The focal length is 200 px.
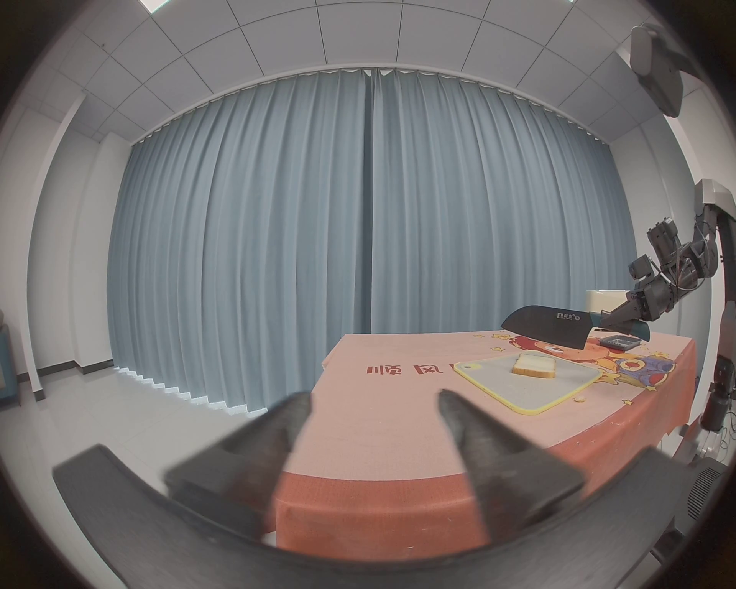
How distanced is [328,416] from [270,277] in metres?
1.155

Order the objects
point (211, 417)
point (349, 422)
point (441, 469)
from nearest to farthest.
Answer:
point (441, 469) → point (349, 422) → point (211, 417)

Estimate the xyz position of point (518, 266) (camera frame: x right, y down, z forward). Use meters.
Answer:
(1.028, -0.180, 1.156)

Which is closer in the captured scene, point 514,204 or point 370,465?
point 370,465

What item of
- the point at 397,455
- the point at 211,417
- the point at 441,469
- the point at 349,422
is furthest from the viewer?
the point at 211,417

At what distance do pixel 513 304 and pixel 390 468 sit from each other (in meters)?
1.426

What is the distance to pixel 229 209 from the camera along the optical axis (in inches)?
46.49

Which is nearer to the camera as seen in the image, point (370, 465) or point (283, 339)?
point (370, 465)

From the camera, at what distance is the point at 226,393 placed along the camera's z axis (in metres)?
1.173

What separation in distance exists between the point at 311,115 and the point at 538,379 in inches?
73.02

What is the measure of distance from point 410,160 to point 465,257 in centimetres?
73.9

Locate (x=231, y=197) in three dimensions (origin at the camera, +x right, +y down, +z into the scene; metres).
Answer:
(-0.970, -0.688, 1.179)

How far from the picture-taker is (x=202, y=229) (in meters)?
1.178

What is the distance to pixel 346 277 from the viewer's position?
1.158 m

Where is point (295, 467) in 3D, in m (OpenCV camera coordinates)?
(-0.062, 0.153, 0.134)

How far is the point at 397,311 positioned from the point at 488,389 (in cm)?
92.4

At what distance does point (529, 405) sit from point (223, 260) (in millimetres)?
1597

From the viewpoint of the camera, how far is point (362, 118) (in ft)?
3.791

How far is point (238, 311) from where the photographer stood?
118.5 centimetres

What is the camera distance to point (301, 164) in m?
1.148

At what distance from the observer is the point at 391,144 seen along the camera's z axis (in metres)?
1.176

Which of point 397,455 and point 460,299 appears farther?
point 460,299

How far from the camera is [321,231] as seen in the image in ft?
3.806
